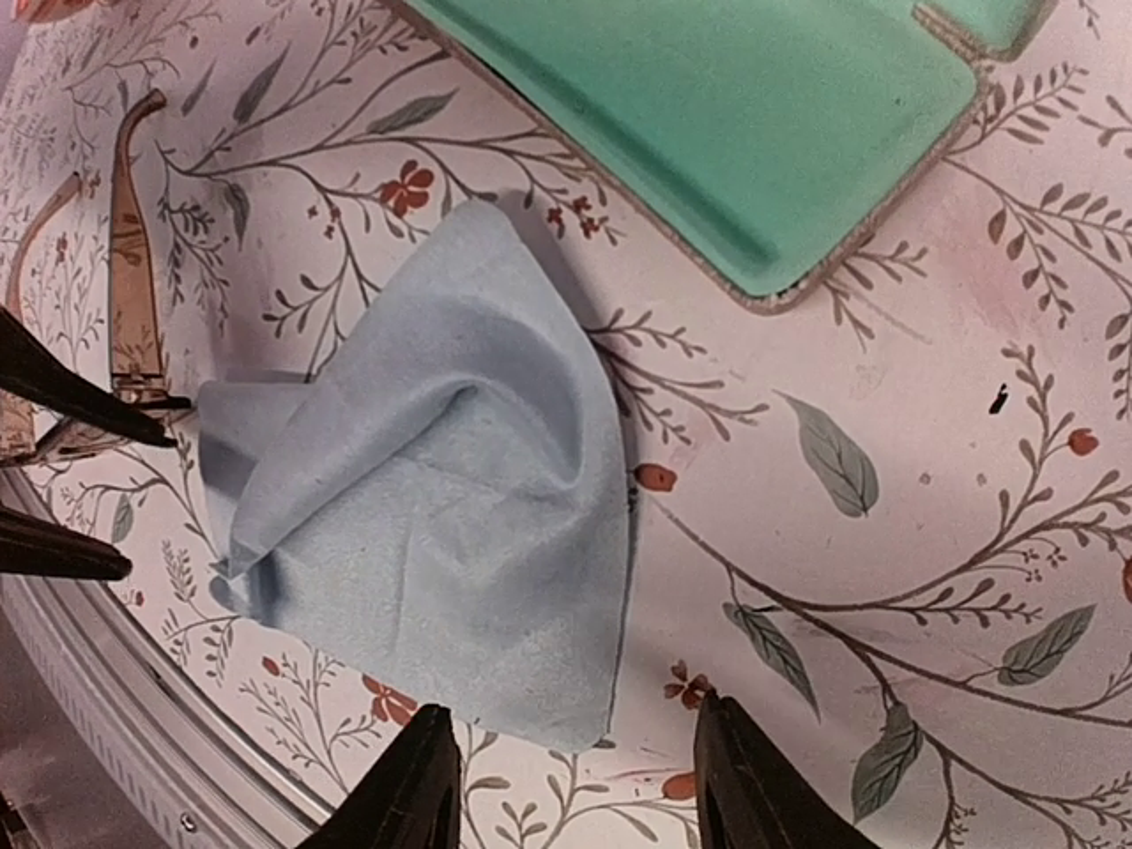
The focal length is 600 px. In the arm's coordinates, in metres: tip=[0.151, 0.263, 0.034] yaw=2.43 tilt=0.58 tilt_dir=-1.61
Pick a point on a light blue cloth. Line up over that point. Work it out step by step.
Light blue cloth: pixel (418, 508)
Going straight down, the gripper lands at: (627, 668)
Gap right in the image ≈ -0.051 m
Gap up in the image ≈ 0.033 m
Image right, in the arm's axes = (cos(yaw), sin(yaw)) = (cos(2.43), sin(2.43)) = (-0.757, 0.653)
Image up, in the arm's axes = (-sin(yaw), cos(yaw)) = (-0.653, -0.757)
Move = gap right * image right + gap up * image up = -0.051 * (-0.757, 0.653) + 0.033 * (-0.653, -0.757) = (0.017, -0.058) m
Target = tip + move = (0.151, 0.263) + (0.017, -0.058) = (0.168, 0.205) m
Length of the move = sqrt(0.017^2 + (-0.058)^2) = 0.060 m
Lined up before moving (within 0.02 m)? 0.060 >= 0.02, so no
